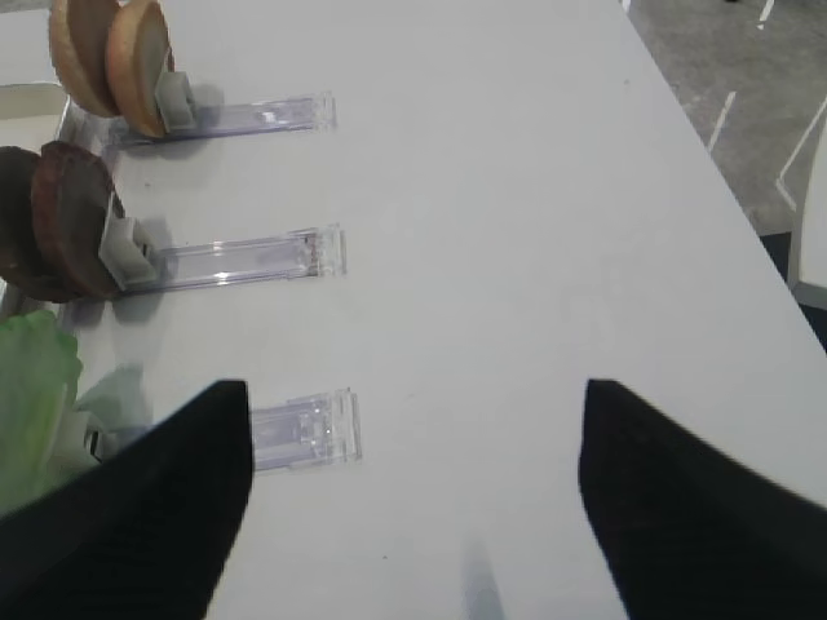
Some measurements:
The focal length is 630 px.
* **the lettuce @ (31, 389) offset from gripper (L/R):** Left 174 millimeters.
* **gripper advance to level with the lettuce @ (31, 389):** 148 millimeters.
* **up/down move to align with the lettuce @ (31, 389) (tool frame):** Down 80 millimeters.
